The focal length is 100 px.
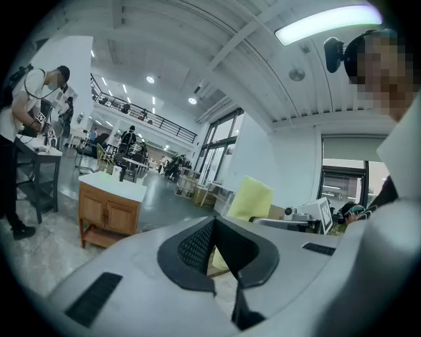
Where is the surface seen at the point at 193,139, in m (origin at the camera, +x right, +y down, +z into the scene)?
(-1.254, -1.849, 6.342)

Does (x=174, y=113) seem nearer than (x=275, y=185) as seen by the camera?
No

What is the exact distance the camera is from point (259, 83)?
1321 millimetres

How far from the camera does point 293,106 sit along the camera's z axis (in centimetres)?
138.1

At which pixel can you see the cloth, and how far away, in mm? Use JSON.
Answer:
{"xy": [251, 197], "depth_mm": 127}

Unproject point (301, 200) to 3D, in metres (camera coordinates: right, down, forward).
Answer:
(1.466, 0.544, 1.263)

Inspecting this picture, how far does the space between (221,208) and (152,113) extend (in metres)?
6.174

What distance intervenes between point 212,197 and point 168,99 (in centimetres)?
562.0

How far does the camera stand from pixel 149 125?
194.48 inches

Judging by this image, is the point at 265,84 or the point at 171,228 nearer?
the point at 171,228

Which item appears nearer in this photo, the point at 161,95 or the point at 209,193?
the point at 209,193

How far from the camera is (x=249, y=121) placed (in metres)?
2.996

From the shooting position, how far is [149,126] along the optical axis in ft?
16.236

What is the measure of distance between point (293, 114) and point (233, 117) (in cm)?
305.1

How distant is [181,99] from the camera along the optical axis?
204.74 inches

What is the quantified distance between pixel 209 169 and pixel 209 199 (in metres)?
1.914

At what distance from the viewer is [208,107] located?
5437mm

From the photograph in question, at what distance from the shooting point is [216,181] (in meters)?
3.587
